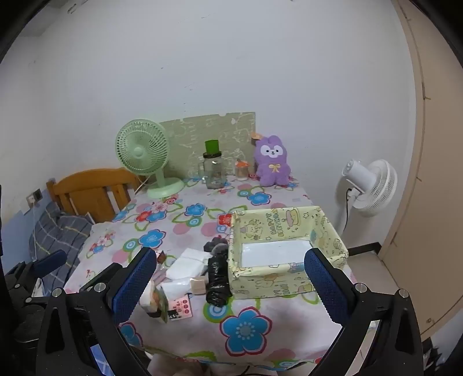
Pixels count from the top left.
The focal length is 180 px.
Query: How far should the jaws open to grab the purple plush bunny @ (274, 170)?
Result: 11.6 centimeters.
